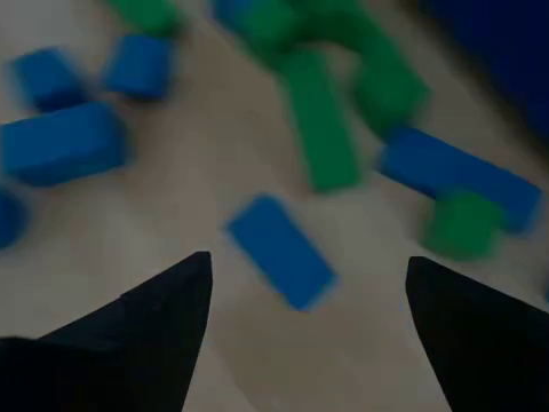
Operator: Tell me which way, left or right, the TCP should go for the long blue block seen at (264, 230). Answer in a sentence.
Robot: Aligning the TCP with the long blue block seen at (264, 230) requires a shift to the left.
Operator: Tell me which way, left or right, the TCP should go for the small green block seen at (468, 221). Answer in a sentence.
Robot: Aligning the TCP with the small green block seen at (468, 221) requires a shift to the right.
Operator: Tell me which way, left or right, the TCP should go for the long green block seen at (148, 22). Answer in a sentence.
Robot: Aligning the TCP with the long green block seen at (148, 22) requires a shift to the left.
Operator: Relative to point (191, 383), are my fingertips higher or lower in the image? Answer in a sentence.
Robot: In the image, the fingertips appear higher than point (191, 383).
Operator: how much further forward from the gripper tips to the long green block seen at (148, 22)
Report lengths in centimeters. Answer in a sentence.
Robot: In the pointing direction, the distance still to close between the jaws and the long green block seen at (148, 22) is 17.0 centimeters.
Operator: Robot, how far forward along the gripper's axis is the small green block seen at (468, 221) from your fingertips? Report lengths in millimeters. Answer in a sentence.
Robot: The axial distance from the jaws to the small green block seen at (468, 221) is 81 millimeters.
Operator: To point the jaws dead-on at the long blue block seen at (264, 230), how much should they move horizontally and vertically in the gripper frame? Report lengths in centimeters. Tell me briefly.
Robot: You'd move 1.6 centimeters to the left and 2.5 centimeters down.
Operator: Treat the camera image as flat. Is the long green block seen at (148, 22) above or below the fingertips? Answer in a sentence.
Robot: The long green block seen at (148, 22) appears above the fingertips in the camera image.
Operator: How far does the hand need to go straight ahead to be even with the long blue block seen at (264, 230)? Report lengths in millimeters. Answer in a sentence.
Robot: The long blue block seen at (264, 230) lies ahead of the gripper tips, along the gripper axis, by 85 millimeters.
